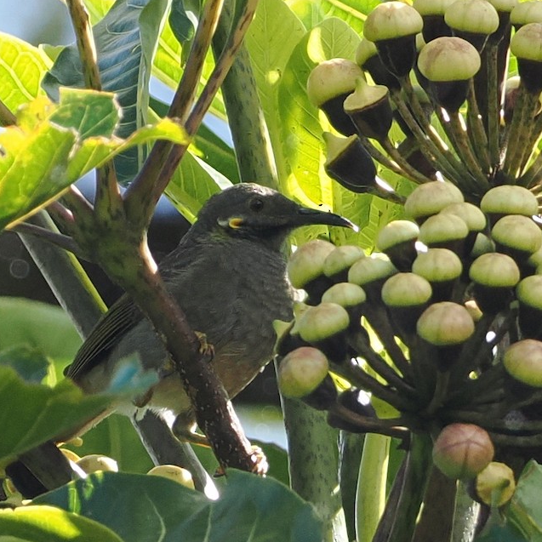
Distance of the unripe fruit @ (334, 90) from the lens? 58.9 cm
Distance of the green leaf @ (212, 526) from the lens? 50.3 cm
Distance of the flower bud cluster @ (469, 330) from the lens? 53.1 cm
